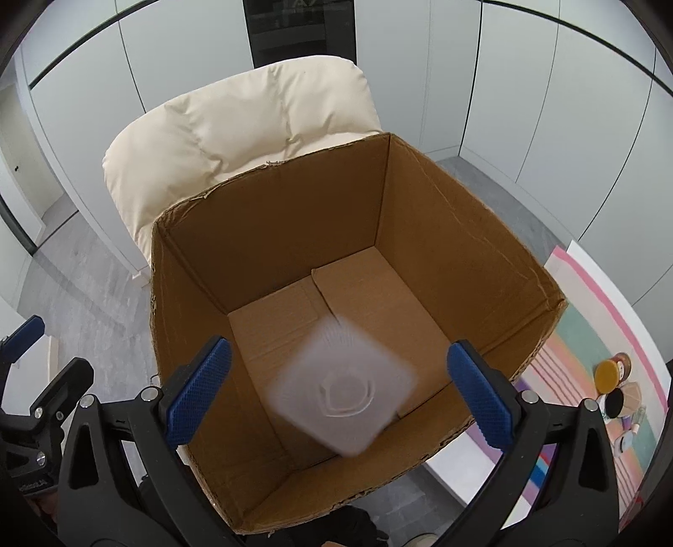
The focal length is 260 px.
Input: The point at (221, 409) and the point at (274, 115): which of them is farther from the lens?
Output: point at (274, 115)
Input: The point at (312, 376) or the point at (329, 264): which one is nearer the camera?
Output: point at (312, 376)
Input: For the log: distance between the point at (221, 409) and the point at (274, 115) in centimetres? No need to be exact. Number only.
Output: 45
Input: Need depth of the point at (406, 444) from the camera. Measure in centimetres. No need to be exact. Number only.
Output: 15
